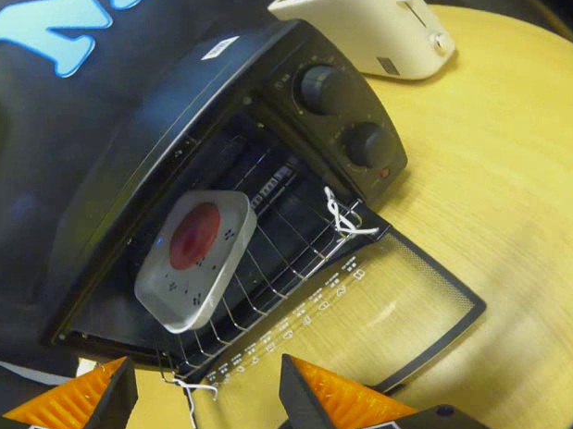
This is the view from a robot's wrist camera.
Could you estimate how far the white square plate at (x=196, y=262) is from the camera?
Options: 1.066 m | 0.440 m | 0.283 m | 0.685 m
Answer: 0.283 m
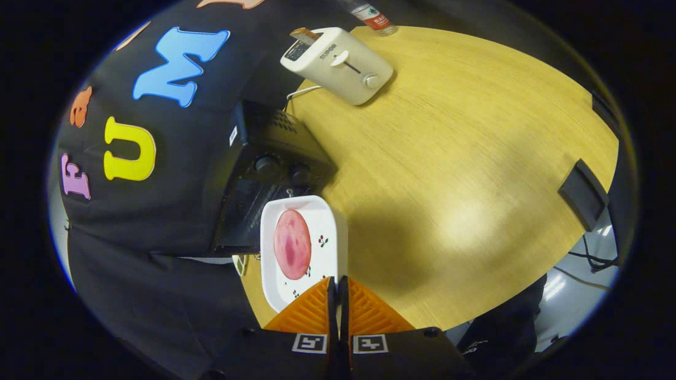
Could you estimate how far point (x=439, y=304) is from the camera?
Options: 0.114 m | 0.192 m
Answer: 0.192 m
